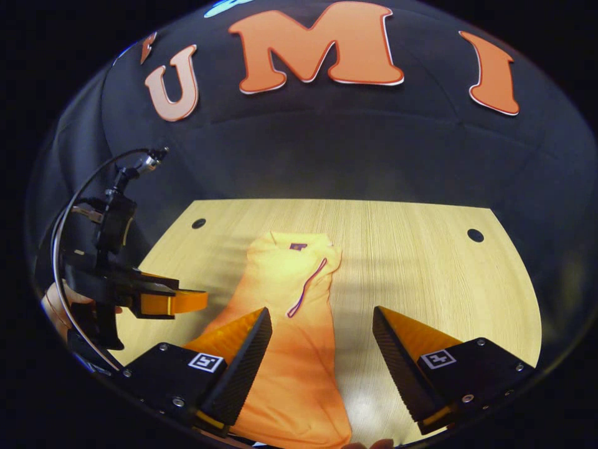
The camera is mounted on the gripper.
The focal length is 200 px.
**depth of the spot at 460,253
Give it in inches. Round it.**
14 inches

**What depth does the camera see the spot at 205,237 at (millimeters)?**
540 millimeters

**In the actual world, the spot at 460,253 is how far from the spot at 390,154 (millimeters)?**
311 millimeters

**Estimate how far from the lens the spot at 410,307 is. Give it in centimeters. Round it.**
27 centimeters

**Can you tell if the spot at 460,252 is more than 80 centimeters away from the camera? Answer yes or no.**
No

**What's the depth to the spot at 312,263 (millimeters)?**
370 millimeters

